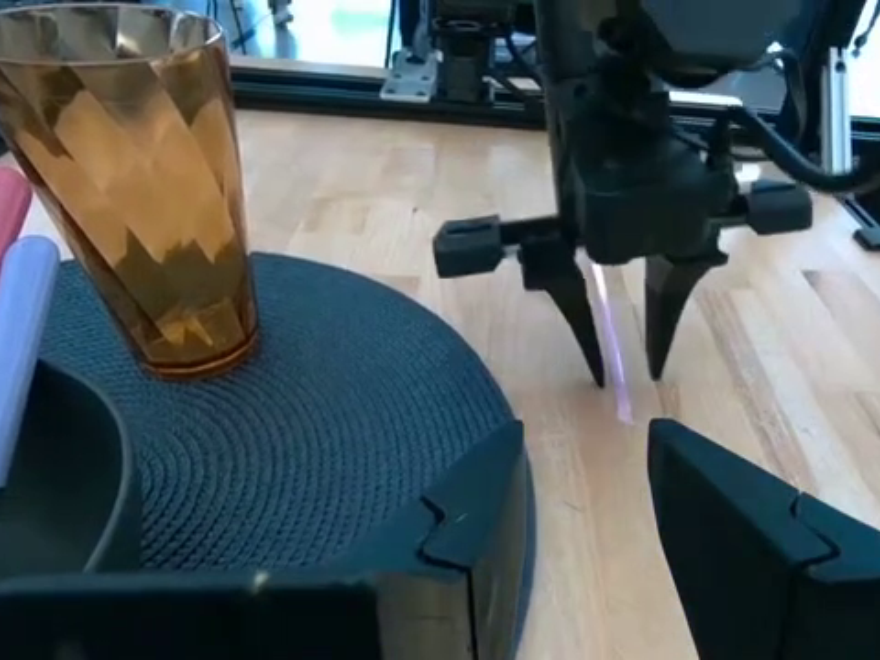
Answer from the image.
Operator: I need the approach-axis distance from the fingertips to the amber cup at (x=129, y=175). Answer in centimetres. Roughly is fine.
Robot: Approximately 14 cm.
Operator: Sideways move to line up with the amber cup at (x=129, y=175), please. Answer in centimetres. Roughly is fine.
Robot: 17 cm to the left.
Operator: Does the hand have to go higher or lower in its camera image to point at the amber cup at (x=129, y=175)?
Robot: Up.
